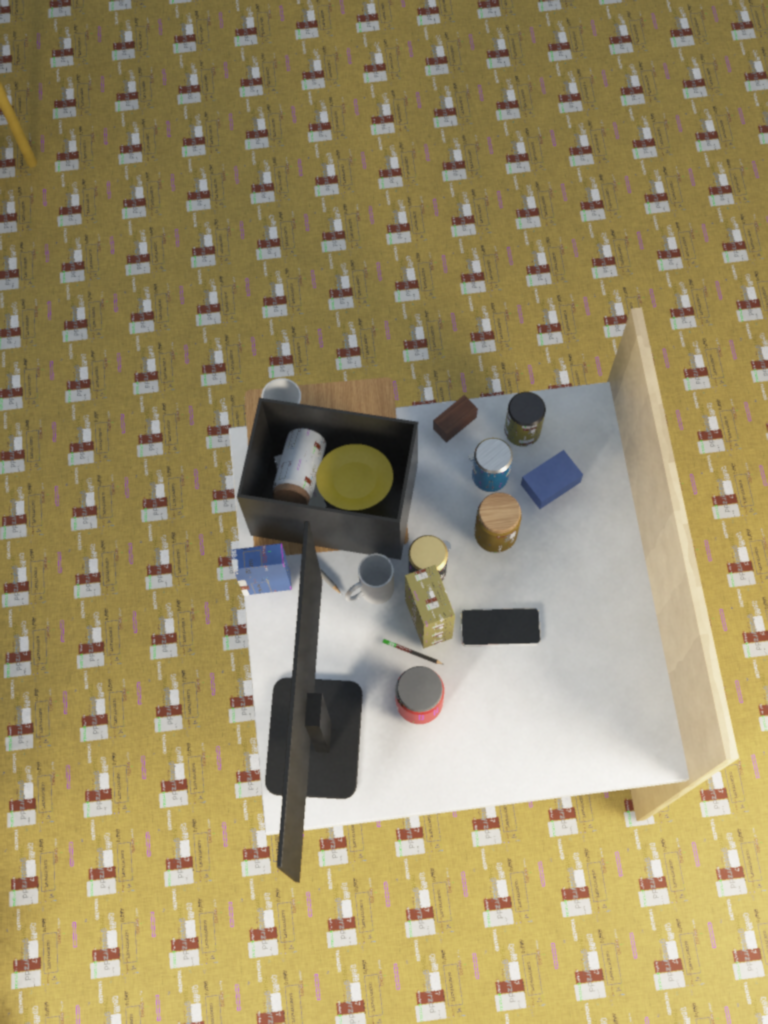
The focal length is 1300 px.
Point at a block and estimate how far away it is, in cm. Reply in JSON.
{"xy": [455, 418], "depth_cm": 258.0}
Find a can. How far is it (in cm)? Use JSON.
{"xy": [428, 554], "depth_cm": 241.8}
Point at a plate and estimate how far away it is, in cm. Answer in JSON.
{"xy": [354, 477], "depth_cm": 245.1}
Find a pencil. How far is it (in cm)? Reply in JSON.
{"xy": [411, 651], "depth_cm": 246.0}
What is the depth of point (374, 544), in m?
2.467
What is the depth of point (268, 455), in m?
2.576
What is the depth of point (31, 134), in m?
3.604
